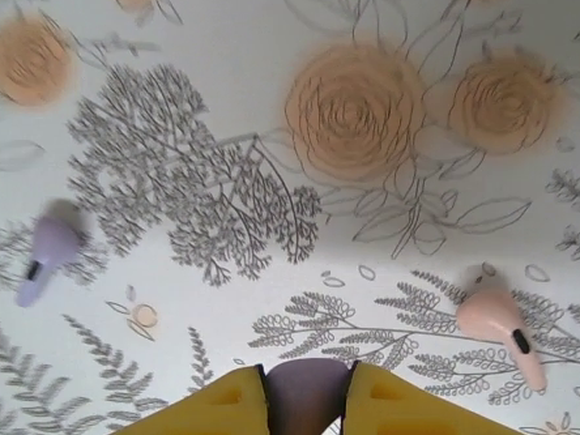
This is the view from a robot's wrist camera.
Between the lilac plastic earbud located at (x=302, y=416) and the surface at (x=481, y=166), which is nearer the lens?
the lilac plastic earbud located at (x=302, y=416)
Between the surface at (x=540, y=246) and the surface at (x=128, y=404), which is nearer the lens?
the surface at (x=540, y=246)
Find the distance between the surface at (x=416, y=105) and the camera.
0.144 metres
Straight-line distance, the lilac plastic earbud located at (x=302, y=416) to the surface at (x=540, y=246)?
0.093 metres
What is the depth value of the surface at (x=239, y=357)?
0.161 metres
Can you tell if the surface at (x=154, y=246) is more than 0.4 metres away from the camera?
no
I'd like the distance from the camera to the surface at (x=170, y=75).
0.156 metres
